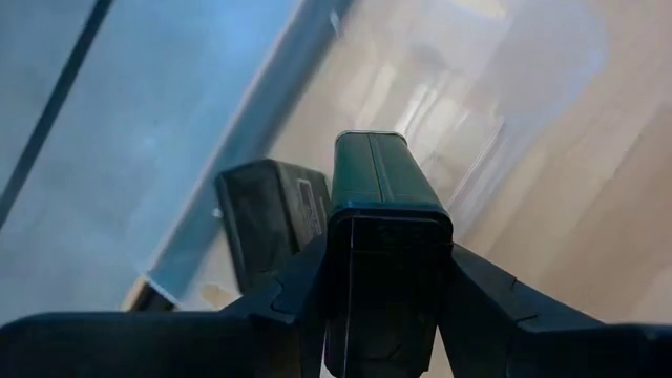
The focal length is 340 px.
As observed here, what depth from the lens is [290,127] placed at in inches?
9.01

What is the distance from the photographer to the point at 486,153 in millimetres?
203

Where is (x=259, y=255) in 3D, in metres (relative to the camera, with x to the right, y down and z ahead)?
(-0.033, 0.026, 0.140)

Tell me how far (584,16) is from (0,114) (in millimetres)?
1887

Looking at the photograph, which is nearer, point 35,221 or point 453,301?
point 453,301

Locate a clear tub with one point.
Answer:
(462, 158)

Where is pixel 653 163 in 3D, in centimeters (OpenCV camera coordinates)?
(17.3, -1.6, 18.5)

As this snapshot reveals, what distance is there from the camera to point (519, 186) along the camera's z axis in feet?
0.652

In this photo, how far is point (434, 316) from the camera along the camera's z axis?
0.285 feet

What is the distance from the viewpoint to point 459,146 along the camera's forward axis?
0.677 feet

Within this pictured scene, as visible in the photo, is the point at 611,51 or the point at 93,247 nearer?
the point at 611,51

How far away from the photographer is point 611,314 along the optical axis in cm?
18.8

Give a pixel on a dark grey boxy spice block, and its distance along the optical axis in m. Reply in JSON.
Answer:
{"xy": [378, 173], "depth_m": 0.103}

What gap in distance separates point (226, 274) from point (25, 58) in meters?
1.677

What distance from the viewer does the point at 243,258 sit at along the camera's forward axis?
0.142m

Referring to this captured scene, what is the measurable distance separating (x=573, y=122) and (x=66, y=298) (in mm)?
1633

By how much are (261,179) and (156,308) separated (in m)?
0.163

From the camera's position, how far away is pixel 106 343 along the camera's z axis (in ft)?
0.118
